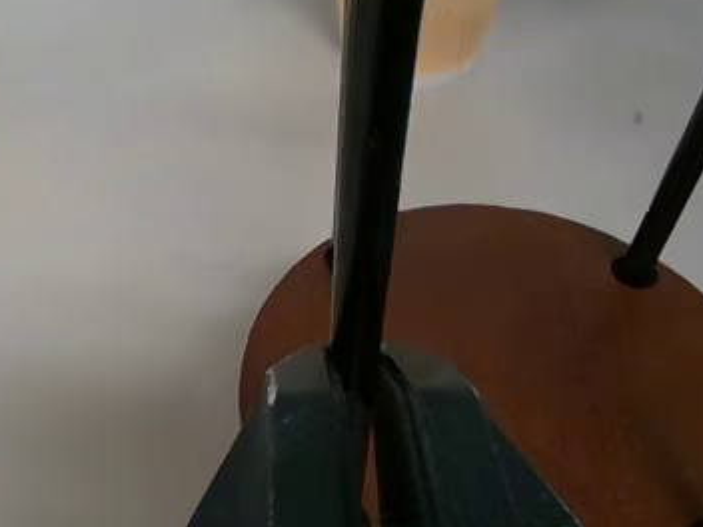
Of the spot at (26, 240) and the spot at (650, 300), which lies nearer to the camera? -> the spot at (650, 300)
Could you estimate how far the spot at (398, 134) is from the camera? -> 0.077 m
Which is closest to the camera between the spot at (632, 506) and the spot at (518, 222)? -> the spot at (632, 506)
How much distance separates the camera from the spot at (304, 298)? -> 0.153 m
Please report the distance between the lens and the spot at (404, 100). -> 0.075 m
